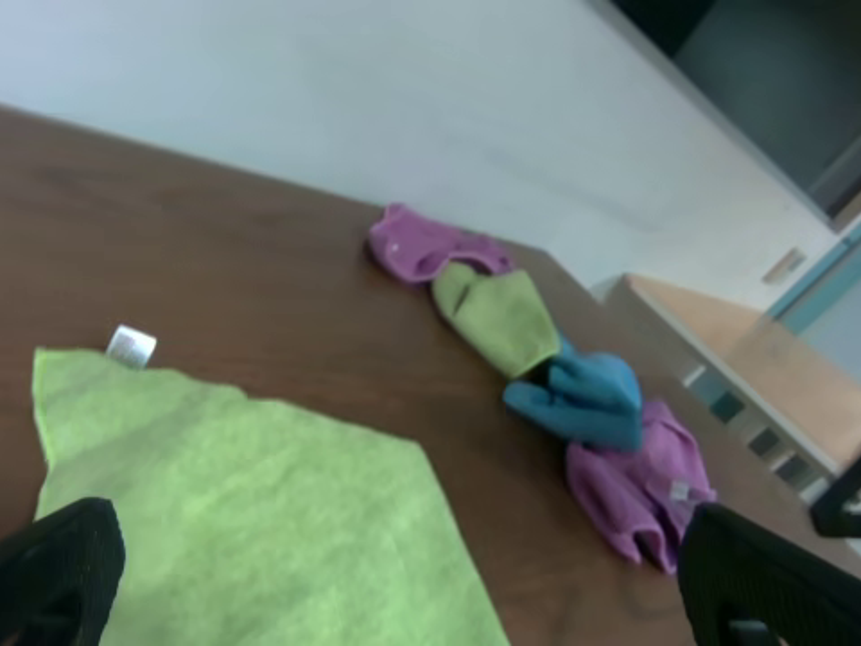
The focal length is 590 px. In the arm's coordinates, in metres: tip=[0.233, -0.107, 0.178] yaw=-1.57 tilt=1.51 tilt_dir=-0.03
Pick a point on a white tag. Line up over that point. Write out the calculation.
White tag: at (133, 343)
Going straight down, the gripper lands: below the picture
Gap right in the picture ≈ -0.077 m
Gap up in the picture ≈ 0.207 m
Picture right, in the arm's axes = (cos(yaw), sin(yaw)) = (cos(-1.57), sin(-1.57)) = (0.001, -1.000)
Picture up, in the arm's axes = (-sin(yaw), cos(yaw)) = (1.000, 0.001)
Move = gap right × picture right + gap up × picture up = -0.077 × (0.001, -1.000) + 0.207 × (1.000, 0.001) = (0.207, 0.077) m
Goal = tip + move = (0.233, -0.107) + (0.207, 0.077) = (0.440, -0.030) m
Length of the move = √(0.207² + 0.077²) = 0.221 m
Lined up to begin with (within 0.02 m)? 0.221 ≥ 0.02, so no
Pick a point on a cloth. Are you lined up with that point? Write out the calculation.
Cloth: at (293, 544)
Going straight down, the gripper lands: below the picture
Gap right in the picture ≈ 0.043 m
Gap up in the picture ≈ 0.138 m
Picture right, in the arm's axes = (cos(yaw), sin(yaw)) = (cos(-1.57), sin(-1.57)) = (0.001, -1.000)
Picture up, in the arm's axes = (-sin(yaw), cos(yaw)) = (1.000, 0.001)
Move = gap right × picture right + gap up × picture up = 0.043 × (0.001, -1.000) + 0.138 × (1.000, 0.001) = (0.138, -0.043) m
Goal = tip + move = (0.233, -0.107) + (0.138, -0.043) = (0.371, -0.150) m
Length of the move = √(0.138² + (-0.043)²) = 0.145 m
Lined up (within 0.02 m)? 0.145 ≥ 0.02, so no
